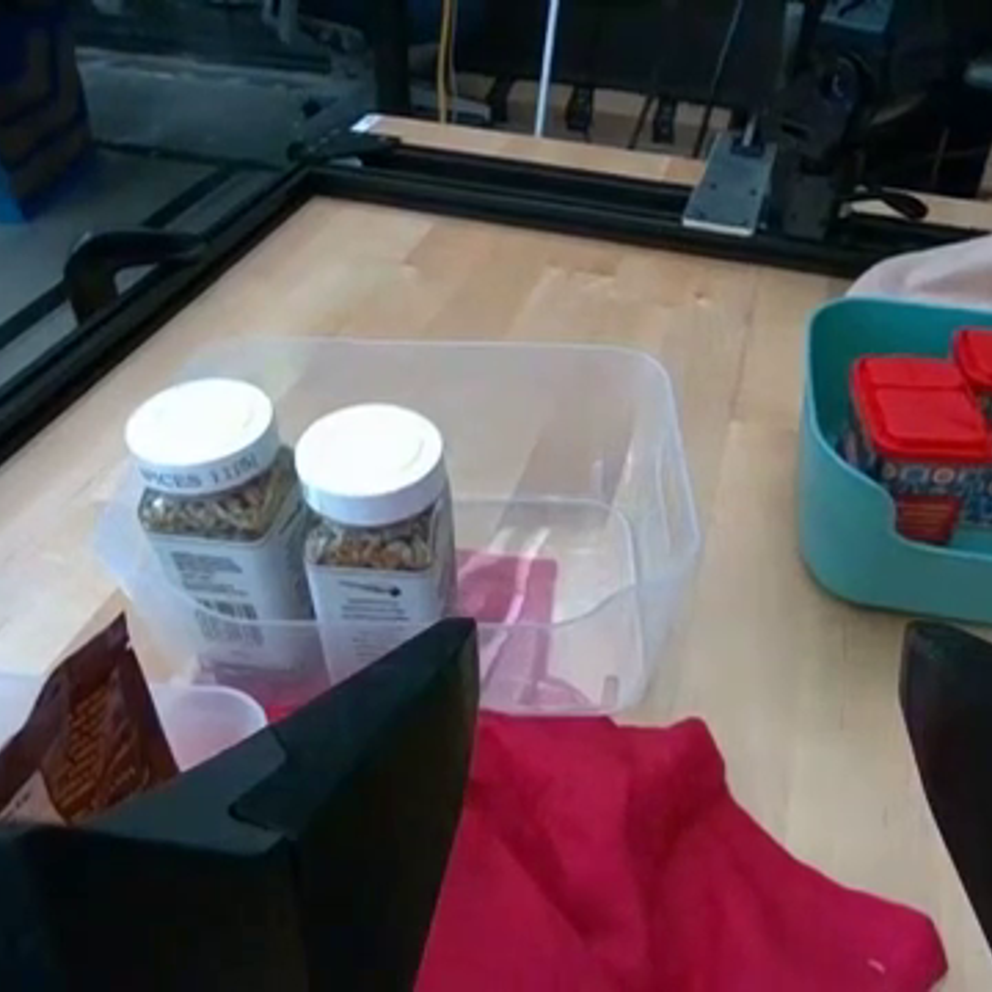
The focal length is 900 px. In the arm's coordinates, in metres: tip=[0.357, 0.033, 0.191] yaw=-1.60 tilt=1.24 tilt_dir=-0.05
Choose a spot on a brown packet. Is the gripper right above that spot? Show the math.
Brown packet: at (86, 756)
Going straight down, the gripper lands: below the picture
Error right in the picture: about -0.122 m
Error up in the picture: about 0.050 m
Picture right, in the arm's axes = (cos(yaw), sin(yaw)) = (cos(-1.60), sin(-1.60)) = (-0.029, -1.000)
Picture up, in the arm's axes = (-sin(yaw), cos(yaw)) = (1.000, -0.029)
Move = error right * picture right + error up * picture up = -0.122 * (-0.029, -1.000) + 0.050 * (1.000, -0.029) = (0.054, 0.121) m
Target = tip + move = (0.357, 0.033) + (0.054, 0.121) = (0.411, 0.154) m
Distance to move = sqrt(0.054^2 + 0.121^2) = 0.133 m
Lined up (within 0.02 m)? 0.133 >= 0.02, so no
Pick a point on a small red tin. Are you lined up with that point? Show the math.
Small red tin: at (924, 442)
Going straight down, the gripper lands: below the picture
Error right in the picture: about 0.126 m
Error up in the picture: about 0.207 m
Picture right, in the arm's axes = (cos(yaw), sin(yaw)) = (cos(-1.60), sin(-1.60)) = (-0.029, -1.000)
Picture up, in the arm's axes = (-sin(yaw), cos(yaw)) = (1.000, -0.029)
Move = error right * picture right + error up * picture up = 0.126 * (-0.029, -1.000) + 0.207 * (1.000, -0.029) = (0.203, -0.132) m
Target = tip + move = (0.357, 0.033) + (0.203, -0.132) = (0.560, -0.099) m
Distance to move = sqrt(0.203^2 + (-0.132)^2) = 0.242 m
Lined up (within 0.02 m)? 0.242 >= 0.02, so no
